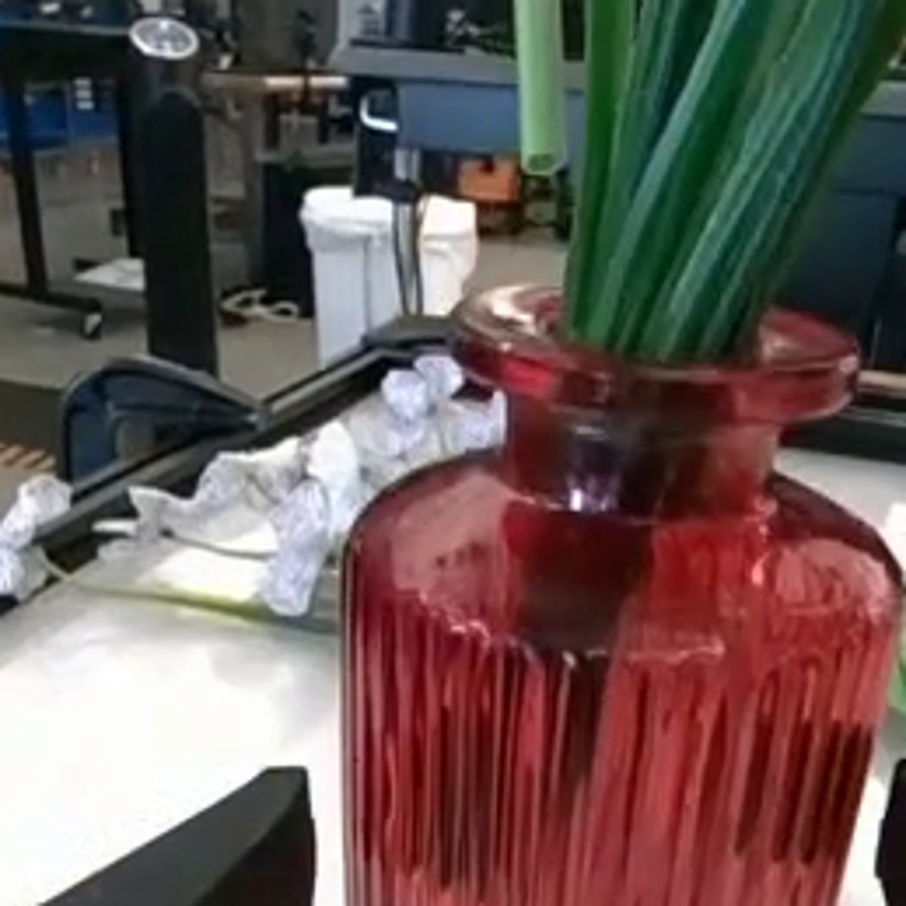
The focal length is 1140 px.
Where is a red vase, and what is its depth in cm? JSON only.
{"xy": [627, 610], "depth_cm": 8.7}
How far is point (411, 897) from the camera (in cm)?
10.0
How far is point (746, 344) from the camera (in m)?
0.09
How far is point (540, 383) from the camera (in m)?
0.09
